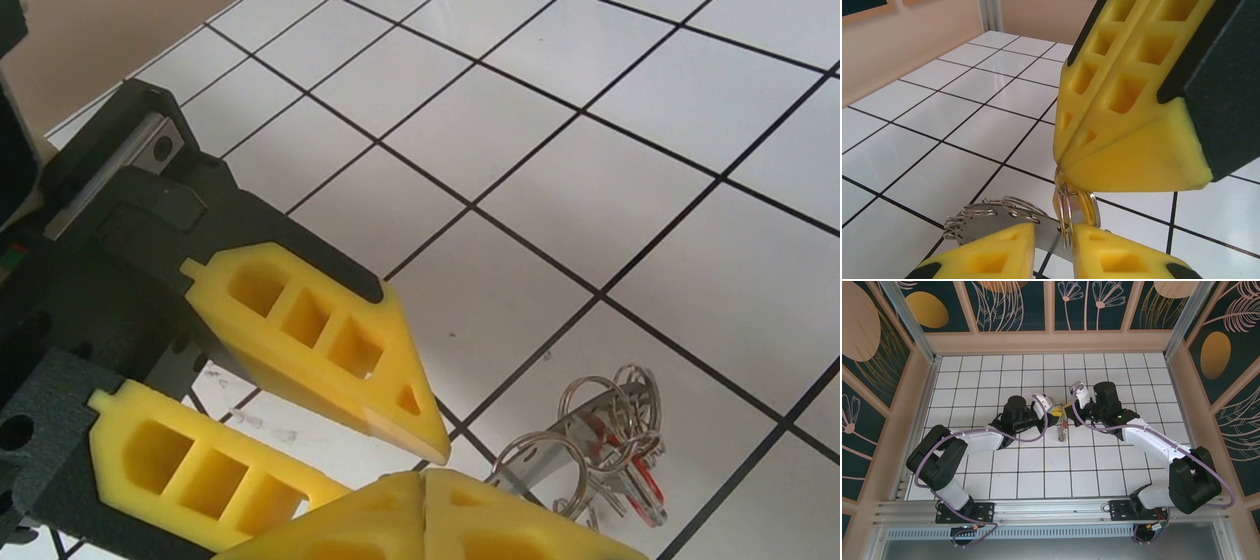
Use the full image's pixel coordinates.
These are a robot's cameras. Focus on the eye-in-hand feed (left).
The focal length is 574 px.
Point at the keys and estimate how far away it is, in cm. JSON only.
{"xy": [616, 457], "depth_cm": 23.9}
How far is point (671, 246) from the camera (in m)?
0.302
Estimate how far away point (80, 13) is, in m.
0.572
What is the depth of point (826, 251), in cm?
27.7
